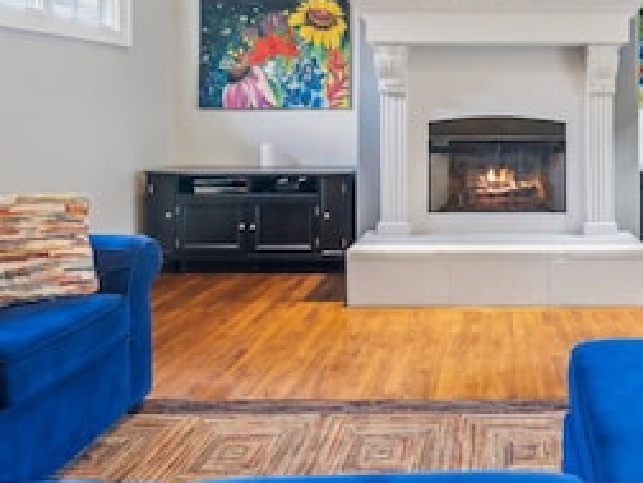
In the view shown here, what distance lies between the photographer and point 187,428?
259cm

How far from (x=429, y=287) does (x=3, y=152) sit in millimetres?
2267

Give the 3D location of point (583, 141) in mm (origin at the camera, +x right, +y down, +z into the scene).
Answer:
(1716, -634, 3801)

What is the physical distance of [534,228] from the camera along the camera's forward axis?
398 cm

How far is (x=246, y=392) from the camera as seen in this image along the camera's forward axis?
2835 millimetres

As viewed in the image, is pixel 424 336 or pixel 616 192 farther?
pixel 616 192

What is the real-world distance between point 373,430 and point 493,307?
1433mm

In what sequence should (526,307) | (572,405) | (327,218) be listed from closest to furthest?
(572,405)
(526,307)
(327,218)

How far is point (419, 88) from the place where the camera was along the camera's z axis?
4089mm

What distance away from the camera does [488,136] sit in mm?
3998

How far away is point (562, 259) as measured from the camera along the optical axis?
11.4 feet

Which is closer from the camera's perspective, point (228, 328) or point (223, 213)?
point (228, 328)

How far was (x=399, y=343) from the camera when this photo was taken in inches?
125

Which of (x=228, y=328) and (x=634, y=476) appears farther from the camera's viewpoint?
(x=228, y=328)

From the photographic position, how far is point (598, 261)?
11.2 feet

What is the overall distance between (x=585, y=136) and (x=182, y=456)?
2.82 meters

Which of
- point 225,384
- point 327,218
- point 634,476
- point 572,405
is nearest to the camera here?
point 634,476

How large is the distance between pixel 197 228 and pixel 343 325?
1.56 metres

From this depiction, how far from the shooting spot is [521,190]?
13.3 feet

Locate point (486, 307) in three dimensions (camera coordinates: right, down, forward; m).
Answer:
(0.96, 0.37, 3.57)

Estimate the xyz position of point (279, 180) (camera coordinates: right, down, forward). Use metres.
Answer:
(-0.23, -0.44, 4.44)

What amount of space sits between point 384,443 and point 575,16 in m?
2.64

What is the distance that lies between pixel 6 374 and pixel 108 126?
2561 millimetres
